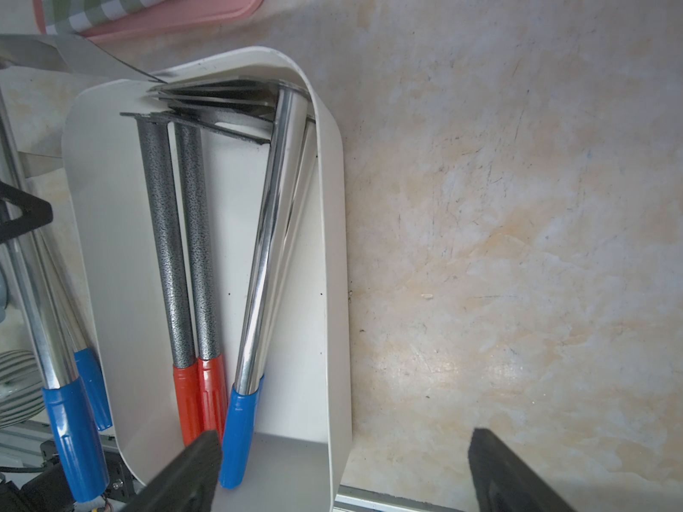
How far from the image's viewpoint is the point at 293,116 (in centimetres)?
20.3

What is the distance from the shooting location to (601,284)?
20.8 centimetres

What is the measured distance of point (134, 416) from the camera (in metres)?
0.314

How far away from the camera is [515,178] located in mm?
220

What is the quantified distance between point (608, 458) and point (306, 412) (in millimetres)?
271

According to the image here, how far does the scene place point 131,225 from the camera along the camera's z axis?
0.306m

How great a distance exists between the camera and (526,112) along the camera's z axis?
0.213 metres

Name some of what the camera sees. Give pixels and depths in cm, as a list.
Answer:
- pink tray [173,22]: 30.4 cm

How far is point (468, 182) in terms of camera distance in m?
0.231

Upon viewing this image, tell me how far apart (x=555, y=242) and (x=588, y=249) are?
22 millimetres

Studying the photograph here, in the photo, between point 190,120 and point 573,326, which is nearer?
point 573,326

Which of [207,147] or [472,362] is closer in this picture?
[472,362]

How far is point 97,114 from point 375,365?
33.2 cm

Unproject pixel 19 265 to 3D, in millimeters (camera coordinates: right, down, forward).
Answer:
(-228, 6, 209)

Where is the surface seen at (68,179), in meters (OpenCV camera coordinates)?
(-0.242, -0.063, 0.264)

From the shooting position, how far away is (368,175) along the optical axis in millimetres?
259

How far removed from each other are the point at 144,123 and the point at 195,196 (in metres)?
0.065

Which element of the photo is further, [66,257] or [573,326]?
[66,257]
